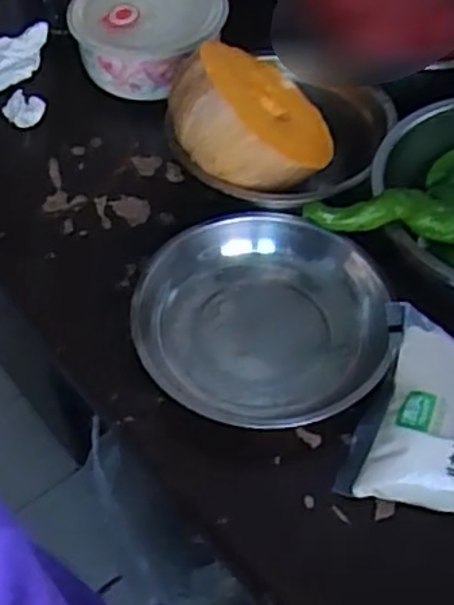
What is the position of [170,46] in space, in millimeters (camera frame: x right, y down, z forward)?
(-52, -231, 710)

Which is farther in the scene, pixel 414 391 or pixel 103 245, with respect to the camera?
pixel 103 245

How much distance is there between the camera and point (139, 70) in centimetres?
72.5

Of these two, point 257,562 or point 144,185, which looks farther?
point 144,185

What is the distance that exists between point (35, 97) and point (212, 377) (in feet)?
1.146

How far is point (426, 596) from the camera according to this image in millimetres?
496

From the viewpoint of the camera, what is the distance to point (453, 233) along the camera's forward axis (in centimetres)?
59.9

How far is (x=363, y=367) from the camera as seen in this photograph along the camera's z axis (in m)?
0.571

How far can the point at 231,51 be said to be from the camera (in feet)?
2.239

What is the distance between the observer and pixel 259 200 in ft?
2.117

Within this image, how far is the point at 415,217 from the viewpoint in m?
0.591

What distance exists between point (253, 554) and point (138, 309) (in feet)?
0.646

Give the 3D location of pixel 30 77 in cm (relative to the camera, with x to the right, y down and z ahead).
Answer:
(-20.4, -23.3, 80.0)

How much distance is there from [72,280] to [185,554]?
465mm

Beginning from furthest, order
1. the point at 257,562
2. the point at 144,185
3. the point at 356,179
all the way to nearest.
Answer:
the point at 144,185
the point at 356,179
the point at 257,562

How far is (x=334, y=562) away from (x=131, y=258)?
29.8 centimetres

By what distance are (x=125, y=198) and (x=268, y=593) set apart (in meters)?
0.362

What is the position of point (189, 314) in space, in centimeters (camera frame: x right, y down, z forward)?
(-3.1, 1.0, 61.9)

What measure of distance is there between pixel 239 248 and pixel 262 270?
2.6 centimetres

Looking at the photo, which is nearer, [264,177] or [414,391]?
[414,391]

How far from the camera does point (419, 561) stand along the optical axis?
1.680 ft

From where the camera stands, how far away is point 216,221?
0.649 meters

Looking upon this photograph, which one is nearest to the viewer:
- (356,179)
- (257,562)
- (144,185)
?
(257,562)
